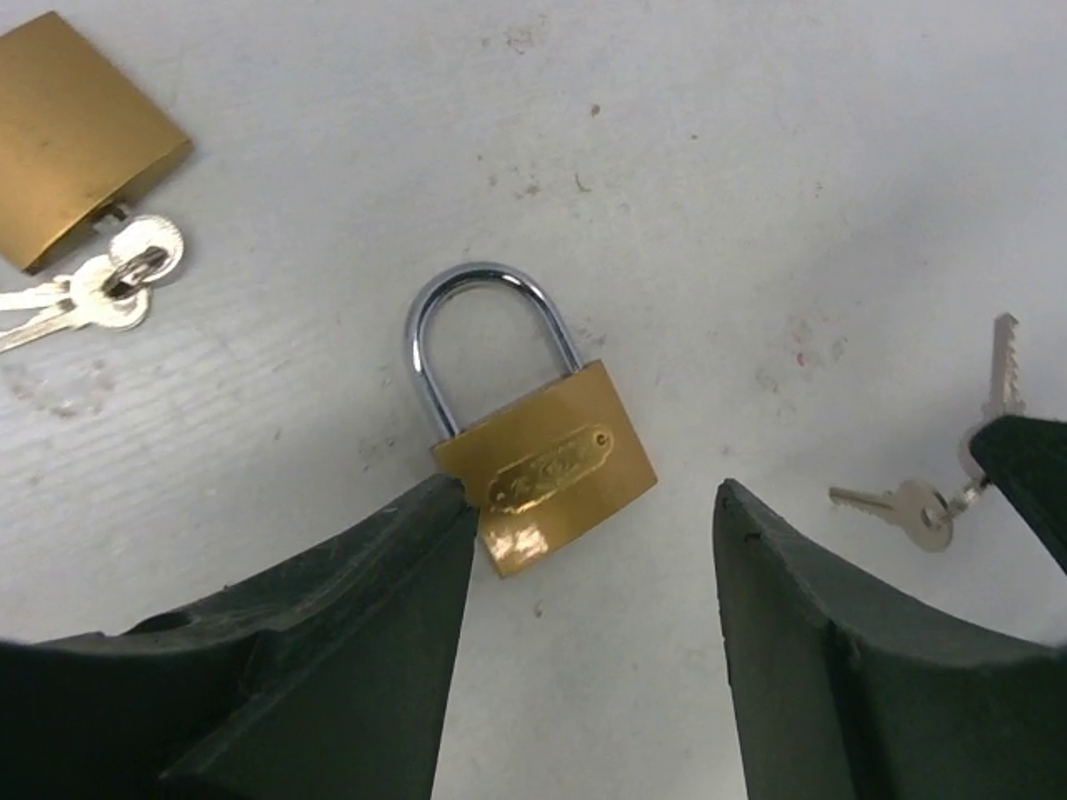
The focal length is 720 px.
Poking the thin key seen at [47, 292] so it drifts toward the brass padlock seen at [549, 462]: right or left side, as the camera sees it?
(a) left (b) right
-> a
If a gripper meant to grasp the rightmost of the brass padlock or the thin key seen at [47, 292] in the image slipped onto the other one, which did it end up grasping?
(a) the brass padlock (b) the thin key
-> b
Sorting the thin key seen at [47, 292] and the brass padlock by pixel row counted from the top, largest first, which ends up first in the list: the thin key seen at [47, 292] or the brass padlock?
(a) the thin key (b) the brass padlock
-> b
